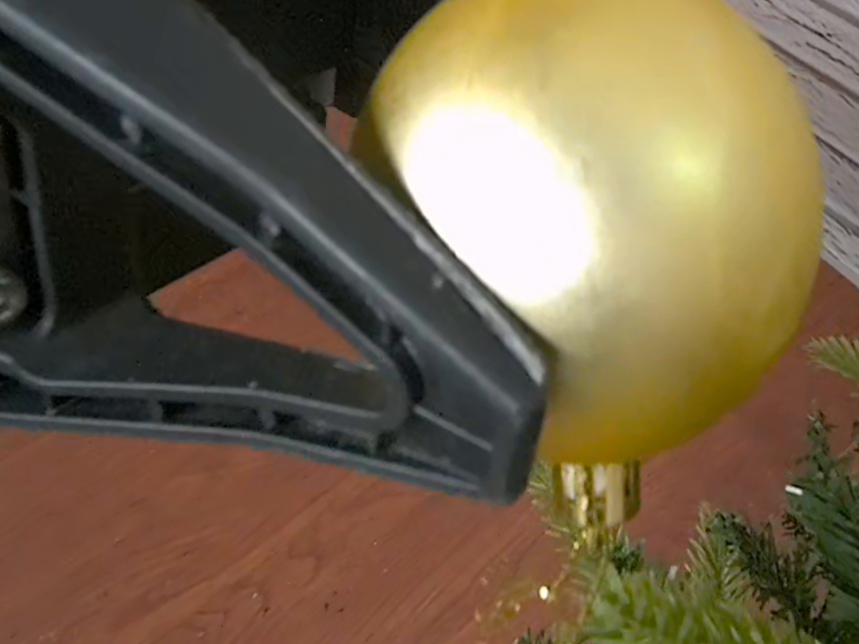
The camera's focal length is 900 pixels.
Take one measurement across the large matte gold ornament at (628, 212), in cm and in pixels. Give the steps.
Actual size ≈ 4.3 cm
Edge pixels: (490, 288), (807, 115)
Apparent size = sqrt((807 - 490)^2 + (288 - 115)^2) = 361 px
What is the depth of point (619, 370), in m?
0.096
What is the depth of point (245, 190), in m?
0.090
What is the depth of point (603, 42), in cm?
9.8
